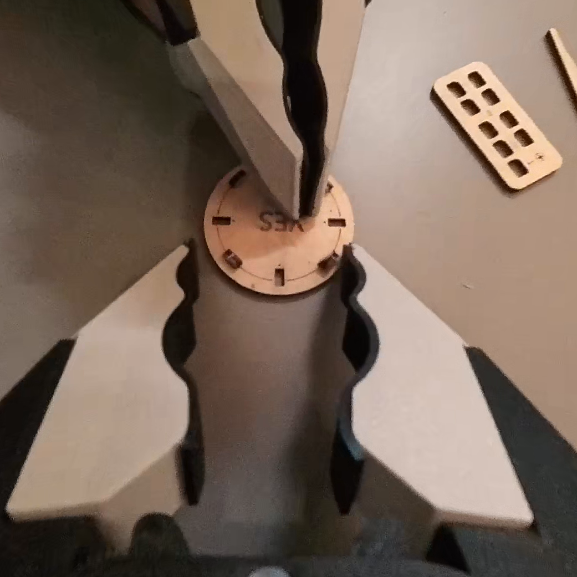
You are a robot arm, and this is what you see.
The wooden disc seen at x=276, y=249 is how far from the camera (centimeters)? 15.4 cm
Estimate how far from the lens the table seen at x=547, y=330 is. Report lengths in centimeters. 15.6 cm
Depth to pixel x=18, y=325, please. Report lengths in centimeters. 14.5 cm
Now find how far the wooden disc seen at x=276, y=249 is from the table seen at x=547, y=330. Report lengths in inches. 3.8 in
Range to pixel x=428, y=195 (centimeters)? 16.7 cm
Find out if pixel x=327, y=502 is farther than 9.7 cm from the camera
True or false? true
